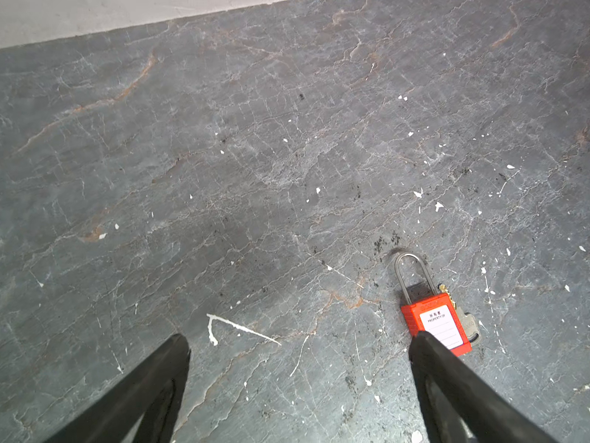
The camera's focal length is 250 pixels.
In camera coordinates, the key @ x=469, y=325 has a depth of 230 millimeters.
In camera coordinates, the spot at pixel x=154, y=274 has a depth of 234 millimeters.
In camera coordinates, the spot at pixel x=358, y=217 has a depth of 260 millimeters.
In camera coordinates, the spot at pixel x=451, y=78 has a depth of 328 millimeters.
In camera coordinates, the spot at pixel x=49, y=160 has a depth of 264 millimeters.
In camera coordinates, the spot at pixel x=61, y=136 has a depth of 273 millimeters.
The estimated depth of the spot at pixel x=210, y=229 from the camera is 249 millimeters.
